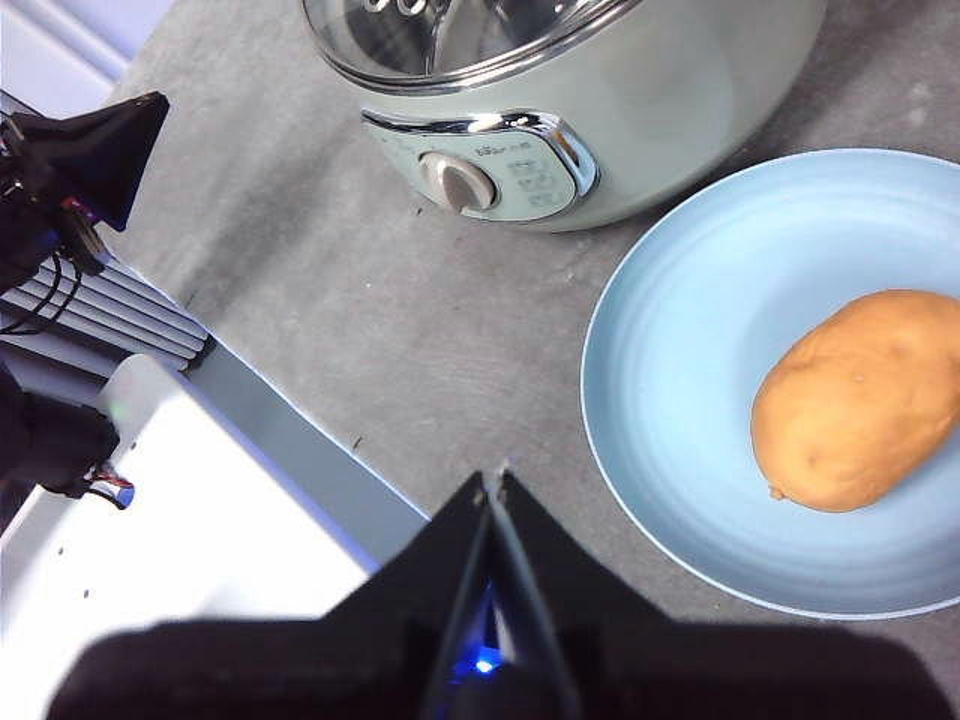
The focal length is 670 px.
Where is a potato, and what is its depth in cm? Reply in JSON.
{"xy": [858, 404], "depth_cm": 23.5}
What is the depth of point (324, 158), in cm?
51.1
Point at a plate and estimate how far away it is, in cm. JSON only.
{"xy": [795, 236], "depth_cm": 31.9}
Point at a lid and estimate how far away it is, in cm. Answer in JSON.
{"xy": [455, 48], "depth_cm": 40.5}
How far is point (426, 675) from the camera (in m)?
0.067
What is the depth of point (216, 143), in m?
0.585
